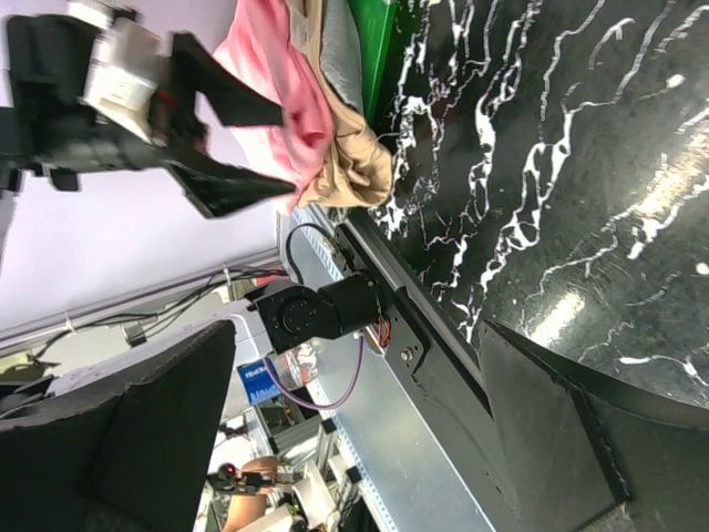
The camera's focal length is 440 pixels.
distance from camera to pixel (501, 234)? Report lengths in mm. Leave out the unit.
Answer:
321
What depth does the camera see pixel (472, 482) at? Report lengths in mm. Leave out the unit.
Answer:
460
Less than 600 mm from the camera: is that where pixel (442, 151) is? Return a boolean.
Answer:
true
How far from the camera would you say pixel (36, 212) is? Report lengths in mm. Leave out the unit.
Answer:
563
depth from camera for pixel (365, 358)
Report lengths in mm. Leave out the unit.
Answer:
633
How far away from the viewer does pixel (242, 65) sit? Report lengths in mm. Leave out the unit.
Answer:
467
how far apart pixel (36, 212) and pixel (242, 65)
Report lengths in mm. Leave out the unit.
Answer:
344
